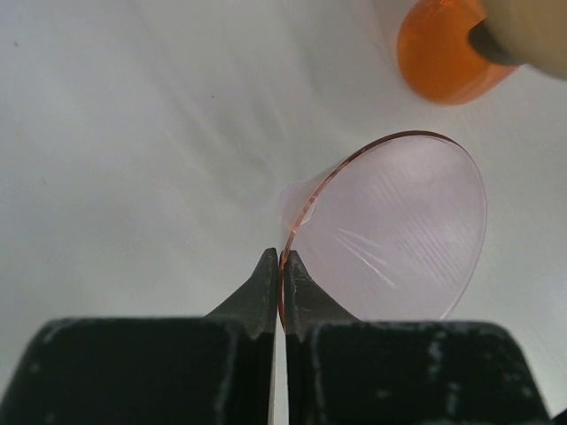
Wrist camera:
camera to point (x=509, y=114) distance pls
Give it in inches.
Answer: 11.3 inches.
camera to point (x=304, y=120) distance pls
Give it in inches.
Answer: 10.8 inches.
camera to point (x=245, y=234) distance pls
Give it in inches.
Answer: 11.1 inches.
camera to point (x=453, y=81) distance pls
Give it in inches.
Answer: 10.3 inches.
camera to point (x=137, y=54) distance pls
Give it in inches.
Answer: 10.3 inches.
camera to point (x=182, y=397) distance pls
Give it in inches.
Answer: 1.2 inches.
